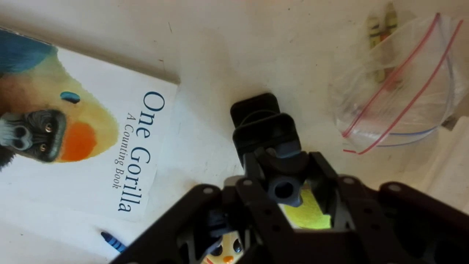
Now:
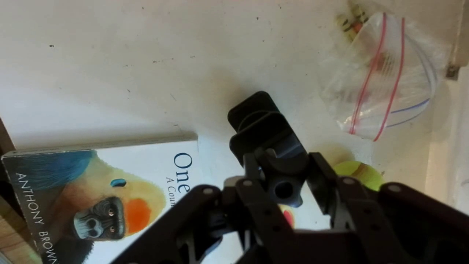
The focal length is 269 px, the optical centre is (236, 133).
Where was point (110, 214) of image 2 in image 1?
[47, 129]
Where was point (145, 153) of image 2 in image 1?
[115, 76]
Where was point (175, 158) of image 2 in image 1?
[146, 95]
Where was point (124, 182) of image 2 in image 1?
[77, 99]
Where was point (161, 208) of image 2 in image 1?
[109, 145]
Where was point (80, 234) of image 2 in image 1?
[1, 140]
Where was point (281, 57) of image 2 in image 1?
[300, 35]
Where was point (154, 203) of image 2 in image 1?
[103, 136]
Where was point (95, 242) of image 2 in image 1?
[16, 156]
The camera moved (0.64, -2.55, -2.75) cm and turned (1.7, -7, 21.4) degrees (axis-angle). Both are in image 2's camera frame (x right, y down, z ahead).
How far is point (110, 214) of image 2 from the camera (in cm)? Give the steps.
Match in image 1: (47, 129)
Lens distortion: small
With the camera's turn undone = (47, 129) rotated by (-1.7, 7, -21.4) degrees = (103, 196)
Shift in y = 196 - 214 = -18 px
Pixels from centre = 196 - 133 = 63 px
Depth = (focal length × move down - pixels from centre × move ahead) / shift = (269 × (-2.55) - 63 × (-2.75)) / (-18) = (-685.95 - (-173.25)) / (-18) = -512.7 / (-18) = 28.5 cm
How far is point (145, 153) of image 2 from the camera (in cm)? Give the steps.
Match in image 1: (115, 76)
Lens distortion: small
With the camera's turn undone = (115, 76) rotated by (-1.7, 7, -21.4) degrees = (142, 126)
Shift in y = 126 - 153 = -27 px
Pixels from centre = 126 - 133 = -7 px
Depth = (focal length × move down - pixels from centre × move ahead) / shift = (269 × (-2.55) - (-7) × (-2.75)) / (-27) = (-685.95 - 19.25) / (-27) = -705.2 / (-27) = 26.1 cm
